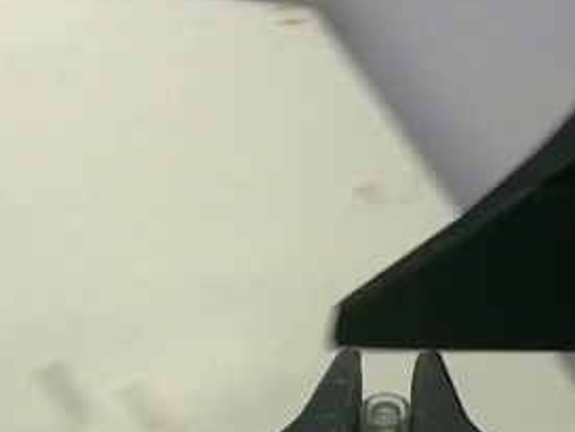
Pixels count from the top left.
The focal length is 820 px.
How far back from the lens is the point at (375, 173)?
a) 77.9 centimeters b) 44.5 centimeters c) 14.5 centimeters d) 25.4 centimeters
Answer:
a
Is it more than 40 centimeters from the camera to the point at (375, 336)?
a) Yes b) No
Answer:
b
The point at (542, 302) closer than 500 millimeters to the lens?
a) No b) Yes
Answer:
b
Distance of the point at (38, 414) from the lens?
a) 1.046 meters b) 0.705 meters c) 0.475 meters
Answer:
c
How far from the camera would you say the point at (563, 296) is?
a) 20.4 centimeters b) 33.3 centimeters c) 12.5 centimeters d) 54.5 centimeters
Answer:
a
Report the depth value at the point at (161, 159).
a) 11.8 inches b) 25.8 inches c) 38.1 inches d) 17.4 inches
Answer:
b
